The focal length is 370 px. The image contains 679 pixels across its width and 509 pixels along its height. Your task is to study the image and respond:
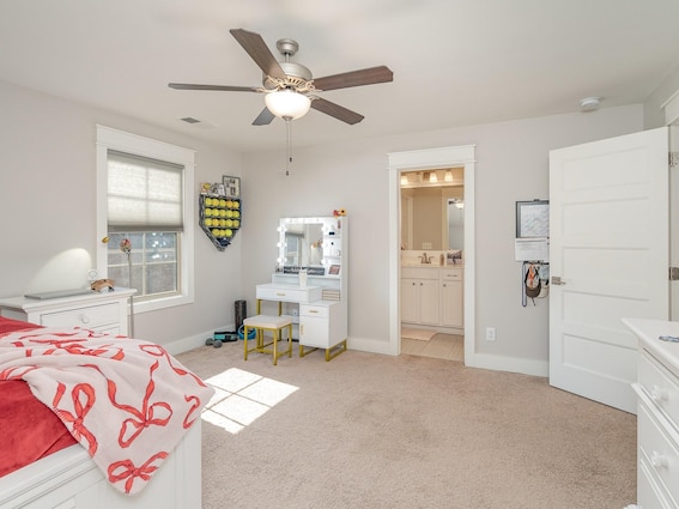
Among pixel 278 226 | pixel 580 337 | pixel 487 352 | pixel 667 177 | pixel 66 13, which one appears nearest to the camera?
pixel 66 13

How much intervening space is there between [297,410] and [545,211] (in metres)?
2.79

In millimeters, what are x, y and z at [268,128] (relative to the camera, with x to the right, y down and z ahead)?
(-732, -1311, 3905)

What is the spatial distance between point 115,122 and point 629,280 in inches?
178

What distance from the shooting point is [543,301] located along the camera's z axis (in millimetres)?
3425

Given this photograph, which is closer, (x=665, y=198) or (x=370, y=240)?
(x=665, y=198)

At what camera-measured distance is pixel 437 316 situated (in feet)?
16.8

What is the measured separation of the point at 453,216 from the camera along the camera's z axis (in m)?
5.75

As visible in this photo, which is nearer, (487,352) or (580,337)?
(580,337)

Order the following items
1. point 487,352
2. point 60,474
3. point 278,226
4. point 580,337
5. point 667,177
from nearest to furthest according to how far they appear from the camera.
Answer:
point 60,474, point 667,177, point 580,337, point 487,352, point 278,226

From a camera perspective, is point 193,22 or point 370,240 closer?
point 193,22

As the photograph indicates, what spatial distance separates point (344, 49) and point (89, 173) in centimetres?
254

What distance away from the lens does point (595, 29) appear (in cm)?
200

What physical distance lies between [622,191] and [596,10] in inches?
55.4

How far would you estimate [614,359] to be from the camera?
2724mm

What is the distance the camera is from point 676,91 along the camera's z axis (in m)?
2.37

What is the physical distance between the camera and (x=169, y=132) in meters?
4.02

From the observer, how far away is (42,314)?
101 inches

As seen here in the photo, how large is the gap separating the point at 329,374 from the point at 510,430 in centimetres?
164

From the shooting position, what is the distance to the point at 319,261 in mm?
4361

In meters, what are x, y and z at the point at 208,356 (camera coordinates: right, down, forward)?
(-1.39, 1.09, 4.03)

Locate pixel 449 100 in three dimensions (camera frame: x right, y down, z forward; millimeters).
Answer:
(909, -1270, 3018)

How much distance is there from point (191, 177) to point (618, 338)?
4.36 m
